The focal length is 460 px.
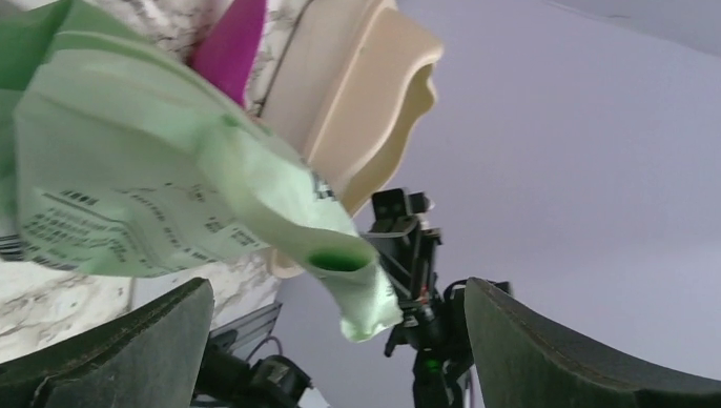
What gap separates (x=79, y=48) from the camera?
16.1 centimetres

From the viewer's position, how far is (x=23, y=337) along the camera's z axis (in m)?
0.300

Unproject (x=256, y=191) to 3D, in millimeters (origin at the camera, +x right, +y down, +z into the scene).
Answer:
(-39, -4, 170)

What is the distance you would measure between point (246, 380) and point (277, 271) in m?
0.158

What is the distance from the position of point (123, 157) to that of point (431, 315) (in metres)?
0.360

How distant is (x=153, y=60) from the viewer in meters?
0.175

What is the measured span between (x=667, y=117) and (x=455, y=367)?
2.223 feet

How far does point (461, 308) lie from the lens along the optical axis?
47.7 cm

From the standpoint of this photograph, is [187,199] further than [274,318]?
No

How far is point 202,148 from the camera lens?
0.164 m

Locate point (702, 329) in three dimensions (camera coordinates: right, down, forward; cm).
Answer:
(61.7, 22.7, 80.6)

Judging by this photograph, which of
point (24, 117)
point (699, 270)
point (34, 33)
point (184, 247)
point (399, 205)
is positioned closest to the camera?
point (24, 117)

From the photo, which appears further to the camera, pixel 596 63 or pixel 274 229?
pixel 596 63

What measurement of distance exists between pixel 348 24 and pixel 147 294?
1.136ft

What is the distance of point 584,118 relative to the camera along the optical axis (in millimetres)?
876

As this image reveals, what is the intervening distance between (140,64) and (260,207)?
69 mm

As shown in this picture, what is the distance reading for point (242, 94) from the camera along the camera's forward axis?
357 mm

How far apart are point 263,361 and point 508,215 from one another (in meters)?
0.538

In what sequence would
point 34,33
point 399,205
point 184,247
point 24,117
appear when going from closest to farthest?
point 24,117 < point 34,33 < point 184,247 < point 399,205

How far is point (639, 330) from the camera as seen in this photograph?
2.717 feet

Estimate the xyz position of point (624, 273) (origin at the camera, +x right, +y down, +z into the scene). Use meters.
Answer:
(0.493, 0.131, 0.841)

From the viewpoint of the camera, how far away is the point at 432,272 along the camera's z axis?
0.435 m

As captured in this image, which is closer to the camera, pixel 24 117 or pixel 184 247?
pixel 24 117
